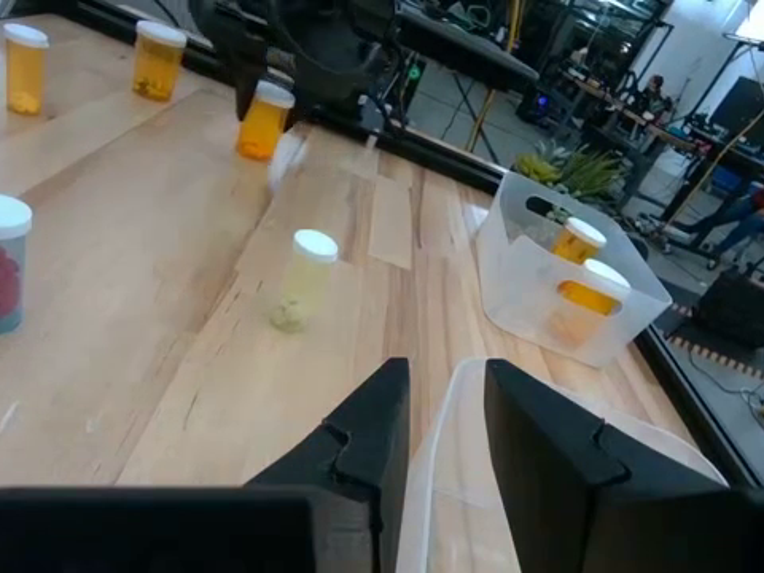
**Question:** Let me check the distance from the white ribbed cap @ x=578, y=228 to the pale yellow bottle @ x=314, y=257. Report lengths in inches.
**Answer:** Approximately 12.9 in.

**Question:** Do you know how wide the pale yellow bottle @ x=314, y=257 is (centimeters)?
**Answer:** That'd be about 2.6 cm.

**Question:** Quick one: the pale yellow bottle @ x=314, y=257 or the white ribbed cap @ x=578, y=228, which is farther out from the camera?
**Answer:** The white ribbed cap is farther.

